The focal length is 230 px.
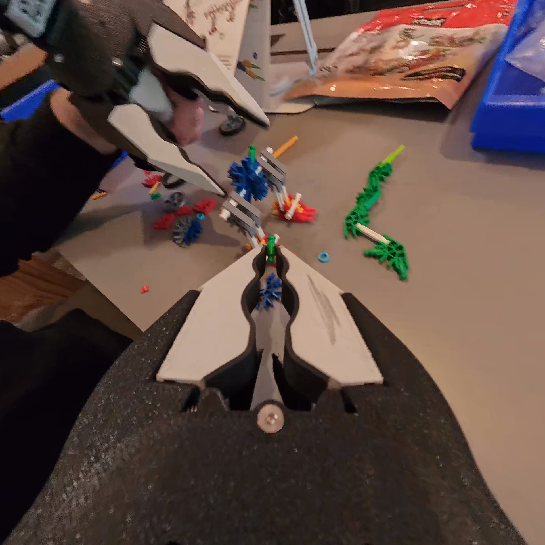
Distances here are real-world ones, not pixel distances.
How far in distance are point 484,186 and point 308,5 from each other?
83.32 inches

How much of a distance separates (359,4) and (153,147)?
1576mm

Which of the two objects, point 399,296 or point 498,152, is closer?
point 399,296

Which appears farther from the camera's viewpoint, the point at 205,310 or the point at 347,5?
the point at 347,5

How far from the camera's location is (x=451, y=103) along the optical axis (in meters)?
0.261

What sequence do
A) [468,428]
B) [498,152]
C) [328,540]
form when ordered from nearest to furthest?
[328,540], [468,428], [498,152]

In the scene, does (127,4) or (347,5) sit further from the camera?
(347,5)

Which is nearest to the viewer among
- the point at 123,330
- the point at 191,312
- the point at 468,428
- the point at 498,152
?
the point at 191,312

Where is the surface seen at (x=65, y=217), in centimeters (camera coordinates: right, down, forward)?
(-28.5, -7.6, 31.6)

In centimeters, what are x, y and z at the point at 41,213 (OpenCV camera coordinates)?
(-29.4, -7.6, 29.1)

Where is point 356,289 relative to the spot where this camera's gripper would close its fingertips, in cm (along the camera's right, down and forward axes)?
(7.2, 3.0, 4.4)

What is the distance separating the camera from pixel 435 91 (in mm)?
263

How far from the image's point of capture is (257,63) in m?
0.310

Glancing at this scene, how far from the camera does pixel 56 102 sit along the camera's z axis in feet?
0.760

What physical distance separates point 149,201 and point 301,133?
0.811 feet

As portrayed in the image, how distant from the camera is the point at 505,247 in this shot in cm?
18.2

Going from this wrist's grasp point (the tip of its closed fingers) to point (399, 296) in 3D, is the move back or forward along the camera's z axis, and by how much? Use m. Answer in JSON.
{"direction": "forward", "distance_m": 0.032}

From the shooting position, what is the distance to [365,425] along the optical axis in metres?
0.050

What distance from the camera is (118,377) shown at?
6.3 centimetres

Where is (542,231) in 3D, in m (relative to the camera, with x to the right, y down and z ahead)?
(0.214, -0.033, 0.181)

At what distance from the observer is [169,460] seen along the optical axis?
4.5 cm

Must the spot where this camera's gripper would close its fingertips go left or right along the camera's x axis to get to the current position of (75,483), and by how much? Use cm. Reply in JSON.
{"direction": "left", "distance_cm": 3.9}

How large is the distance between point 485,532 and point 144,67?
286 mm

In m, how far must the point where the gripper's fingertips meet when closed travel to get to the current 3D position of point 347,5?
2.070

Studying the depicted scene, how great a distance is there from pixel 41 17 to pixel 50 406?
285 millimetres

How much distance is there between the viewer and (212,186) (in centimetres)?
19.0

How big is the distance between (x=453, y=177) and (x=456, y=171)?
1.0 cm
